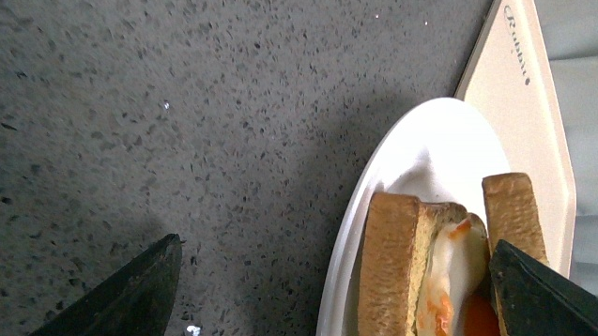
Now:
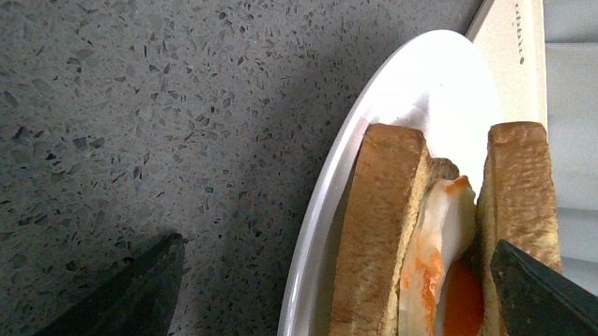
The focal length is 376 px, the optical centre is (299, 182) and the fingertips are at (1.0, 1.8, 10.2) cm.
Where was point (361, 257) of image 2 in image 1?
[377, 306]
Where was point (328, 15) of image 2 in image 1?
[330, 98]
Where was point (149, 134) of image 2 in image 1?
[199, 229]
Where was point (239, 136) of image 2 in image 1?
[268, 215]
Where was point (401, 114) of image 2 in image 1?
[403, 170]
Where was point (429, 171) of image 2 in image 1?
[432, 221]
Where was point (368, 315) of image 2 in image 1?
out of view
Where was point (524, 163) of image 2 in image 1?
[513, 211]
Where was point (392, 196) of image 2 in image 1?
[398, 254]
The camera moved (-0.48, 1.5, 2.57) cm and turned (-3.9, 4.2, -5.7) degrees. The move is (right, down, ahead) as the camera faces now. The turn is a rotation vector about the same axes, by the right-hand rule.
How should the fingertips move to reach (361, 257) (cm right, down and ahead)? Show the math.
Match in image 1: (377, 306)
Lens distortion: small
With the camera's turn undone = (377, 306) rotated by (3.9, -4.2, 5.7) degrees = (336, 283)
Shift in y = 283 - 257 = 26 px
Pixels from centre = 283 - 182 = 101 px
Depth = (focal length · move down - pixels from centre · move ahead) / shift = (376 · 1.5 - 101 · 2.57) / 26 = (564 - 259.57) / 26 = 304.43 / 26 = 11.7 cm
Right of the camera = (x - centre x) · depth / focal length = (361 - 299) · 11.7 / 376 = 1.9 cm
Down from the camera = (y - centre y) · depth / focal length = (257 - 182) · 11.7 / 376 = 2.3 cm
Offset = (right, down, depth) - fingertips = (1.9, 2.3, 11.7) - (1.0, 1.8, 10.2) = (0.9, 0.5, 1.5) cm
Would the fingertips close on that exact spot? maybe
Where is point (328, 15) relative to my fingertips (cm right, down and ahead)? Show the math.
Match in image 1: (330, 98)
Lens distortion: small
With the camera's turn undone = (330, 98) rotated by (3.9, -4.2, 5.7) degrees = (312, 73)
Shift in y = 73 - 15 = 58 px
Pixels from centre = 73 - 182 = -109 px
Depth = (focal length · move down - pixels from centre · move ahead) / shift = (376 · 1.5 - (-109) · 2.57) / 58 = (564 - (-280.13)) / 58 = 844.13 / 58 = 14.6 cm
Right of the camera = (x - centre x) · depth / focal length = (328 - 299) · 14.6 / 376 = 1.1 cm
Down from the camera = (y - centre y) · depth / focal length = (15 - 182) · 14.6 / 376 = -6.5 cm
Offset = (right, down, depth) - fingertips = (1.1, -6.5, 14.6) - (1.0, 1.8, 10.2) = (0.1, -8.3, 4.4) cm
Would the fingertips close on that exact spot? no
